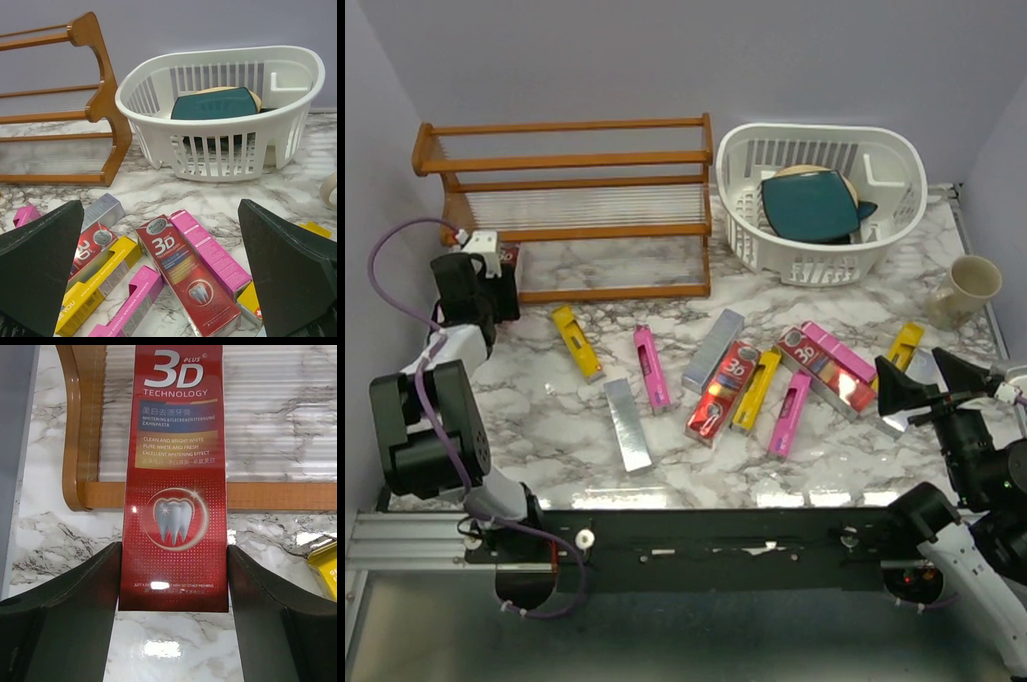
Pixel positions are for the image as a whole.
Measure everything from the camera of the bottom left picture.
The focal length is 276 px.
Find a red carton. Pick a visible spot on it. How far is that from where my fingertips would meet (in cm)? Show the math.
Where the fingertips would meet: at (176, 551), depth ≈ 14.9 cm
Red carton: at (174, 485), depth ≈ 14.3 cm
Forward = object depth - fingertip depth = 14.3 - 14.9 = -0.6 cm
Right of the fingertips ≈ -0.1 cm
Down from the fingertips ≈ -3.5 cm
Distance = √(forward² + right² + down²) = √((-0.6)² + (-0.1)² + (-3.5)²) = 3.6 cm
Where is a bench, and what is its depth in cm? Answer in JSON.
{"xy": [46, 548], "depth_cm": 23.1}
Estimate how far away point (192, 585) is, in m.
0.133
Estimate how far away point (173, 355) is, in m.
0.164
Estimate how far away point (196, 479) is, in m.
0.144
